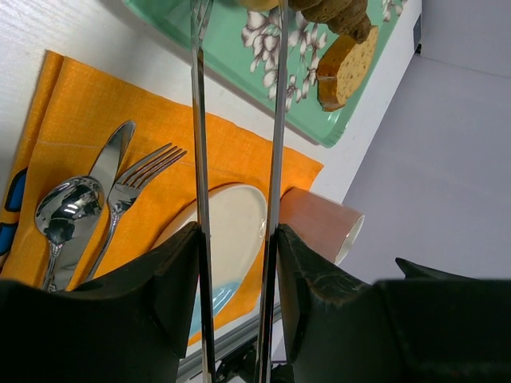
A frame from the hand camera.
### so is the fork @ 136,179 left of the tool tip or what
Yep

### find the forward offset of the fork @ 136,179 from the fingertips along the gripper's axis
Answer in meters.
The fork @ 136,179: 0.068 meters.

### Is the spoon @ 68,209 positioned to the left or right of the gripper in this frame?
Left, judging by the image.

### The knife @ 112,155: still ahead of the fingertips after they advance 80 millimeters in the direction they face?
Nope

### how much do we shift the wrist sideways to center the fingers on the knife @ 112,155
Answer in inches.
My estimate is 3.3 inches left.

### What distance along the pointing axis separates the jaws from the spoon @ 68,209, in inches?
Around 0.9 inches forward.

